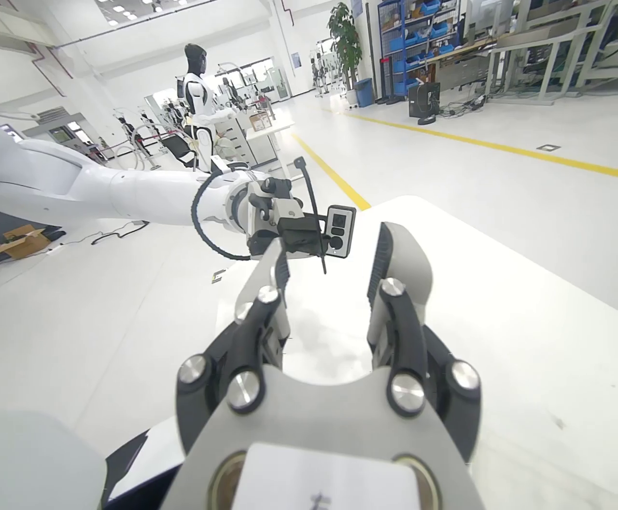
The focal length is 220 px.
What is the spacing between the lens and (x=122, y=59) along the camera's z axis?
470.2 centimetres

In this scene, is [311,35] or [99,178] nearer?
[99,178]

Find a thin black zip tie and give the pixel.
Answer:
(314, 205)

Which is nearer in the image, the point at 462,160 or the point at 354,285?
the point at 354,285

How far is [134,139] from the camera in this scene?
15.692ft

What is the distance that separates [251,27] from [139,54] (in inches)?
100.59

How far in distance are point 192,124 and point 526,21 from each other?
4.282 m

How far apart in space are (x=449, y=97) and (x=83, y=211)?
4540mm

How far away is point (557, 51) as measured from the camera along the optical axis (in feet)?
8.125

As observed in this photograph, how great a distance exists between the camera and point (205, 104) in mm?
2325

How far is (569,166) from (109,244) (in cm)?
475.0

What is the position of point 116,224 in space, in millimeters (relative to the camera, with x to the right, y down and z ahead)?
(-3131, -212, 3195)

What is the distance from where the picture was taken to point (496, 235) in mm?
1321

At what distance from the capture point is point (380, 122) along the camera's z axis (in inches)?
148.19

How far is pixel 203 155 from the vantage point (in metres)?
2.614

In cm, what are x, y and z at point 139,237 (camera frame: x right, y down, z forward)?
(-233.1, -0.9, 266.2)

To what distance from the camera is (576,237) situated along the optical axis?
1171 mm

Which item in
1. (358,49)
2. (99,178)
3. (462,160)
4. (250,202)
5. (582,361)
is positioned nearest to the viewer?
(250,202)
